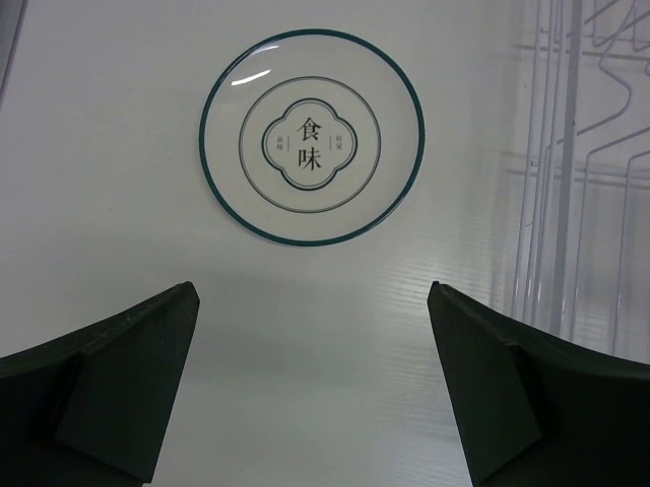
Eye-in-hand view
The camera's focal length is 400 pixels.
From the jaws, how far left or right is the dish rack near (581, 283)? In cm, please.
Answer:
Something like 20.7 centimeters to the right.
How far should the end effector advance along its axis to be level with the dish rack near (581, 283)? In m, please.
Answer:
0.093 meters ahead.
